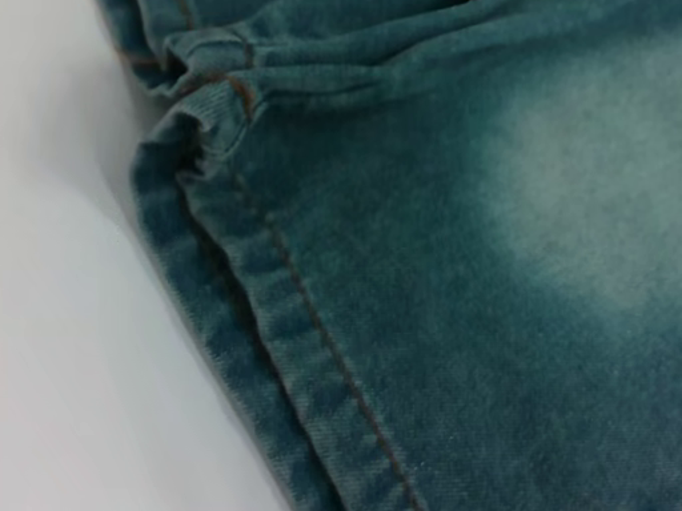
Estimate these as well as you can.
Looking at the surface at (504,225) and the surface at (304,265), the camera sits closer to the surface at (304,265).
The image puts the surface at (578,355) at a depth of 9.5in.
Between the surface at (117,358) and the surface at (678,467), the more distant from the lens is the surface at (678,467).
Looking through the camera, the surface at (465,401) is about 8.6in away.
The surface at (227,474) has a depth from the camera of 7.4in.
